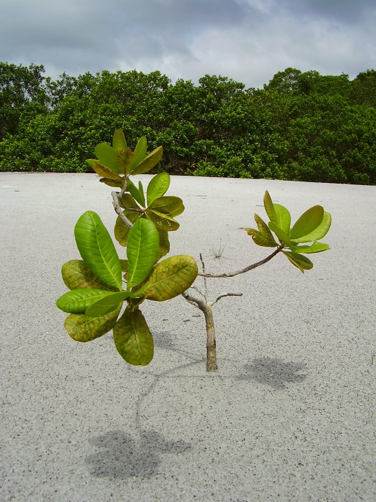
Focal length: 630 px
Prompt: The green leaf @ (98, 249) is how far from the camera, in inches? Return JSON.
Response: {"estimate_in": 37.4}

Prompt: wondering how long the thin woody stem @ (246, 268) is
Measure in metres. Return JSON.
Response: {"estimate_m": 0.162}

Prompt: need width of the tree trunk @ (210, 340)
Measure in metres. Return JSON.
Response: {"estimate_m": 0.020}

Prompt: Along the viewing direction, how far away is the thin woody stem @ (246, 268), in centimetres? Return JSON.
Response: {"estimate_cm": 116.8}

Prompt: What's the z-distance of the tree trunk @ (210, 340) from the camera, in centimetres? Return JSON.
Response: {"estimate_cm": 135.1}

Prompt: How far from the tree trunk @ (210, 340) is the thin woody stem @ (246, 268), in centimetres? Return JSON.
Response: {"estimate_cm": 25.0}

